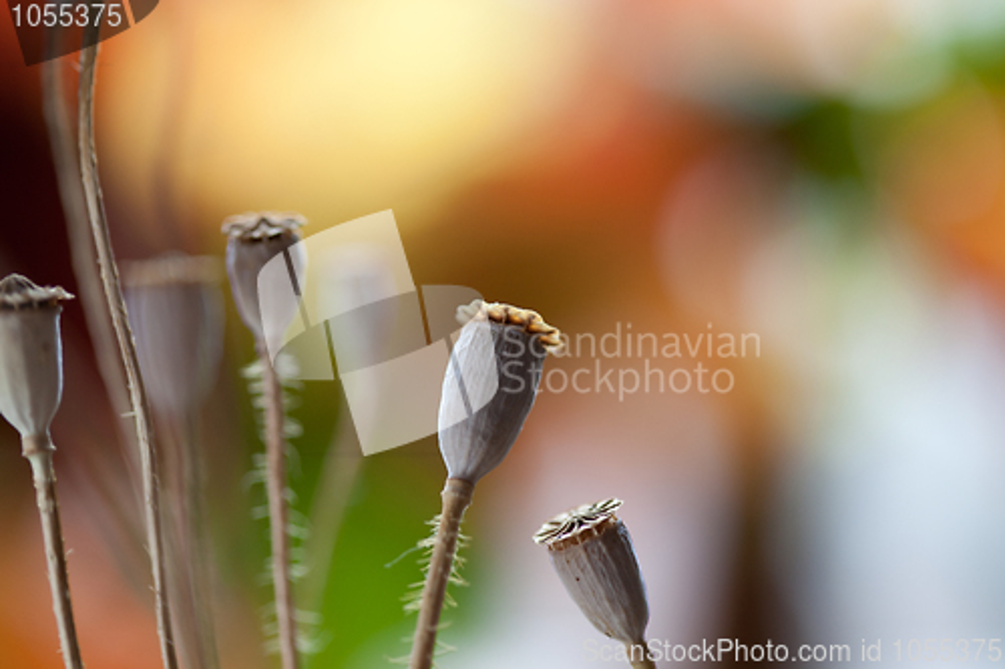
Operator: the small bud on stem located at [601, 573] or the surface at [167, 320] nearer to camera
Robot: small bud on stem located at [601, 573]
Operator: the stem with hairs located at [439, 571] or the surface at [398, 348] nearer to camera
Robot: stem with hairs located at [439, 571]
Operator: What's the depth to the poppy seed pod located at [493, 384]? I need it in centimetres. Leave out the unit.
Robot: 10.4
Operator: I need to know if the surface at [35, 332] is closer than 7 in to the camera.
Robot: yes
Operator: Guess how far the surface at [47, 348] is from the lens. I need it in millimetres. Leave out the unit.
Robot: 108
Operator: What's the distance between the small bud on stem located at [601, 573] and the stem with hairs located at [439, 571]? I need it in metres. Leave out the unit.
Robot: 0.016
